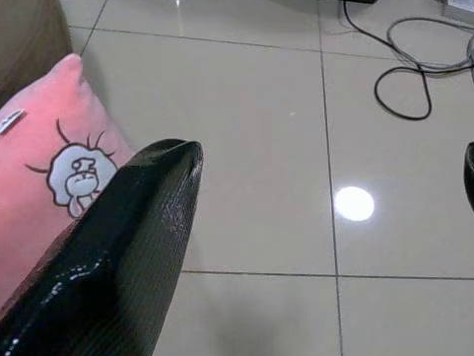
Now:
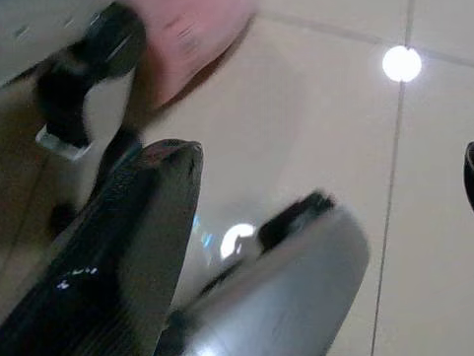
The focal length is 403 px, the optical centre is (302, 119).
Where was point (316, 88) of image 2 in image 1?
out of view
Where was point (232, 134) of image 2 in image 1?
out of view
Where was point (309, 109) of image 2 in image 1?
out of view
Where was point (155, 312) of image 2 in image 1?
on the gripper
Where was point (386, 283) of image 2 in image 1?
out of view
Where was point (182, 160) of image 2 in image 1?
on the gripper
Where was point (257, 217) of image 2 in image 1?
out of view
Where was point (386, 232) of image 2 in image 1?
out of view
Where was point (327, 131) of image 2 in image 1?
out of view
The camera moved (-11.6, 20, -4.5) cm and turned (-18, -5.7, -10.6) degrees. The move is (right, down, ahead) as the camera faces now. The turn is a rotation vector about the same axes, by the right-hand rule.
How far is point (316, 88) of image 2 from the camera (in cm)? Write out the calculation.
Same point in image 1: out of view, so can't triangulate
Depth by eye ~ 70.3 cm
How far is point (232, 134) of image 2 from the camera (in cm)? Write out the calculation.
Same point in image 1: out of view, so can't triangulate
Depth by eye ~ 65.5 cm
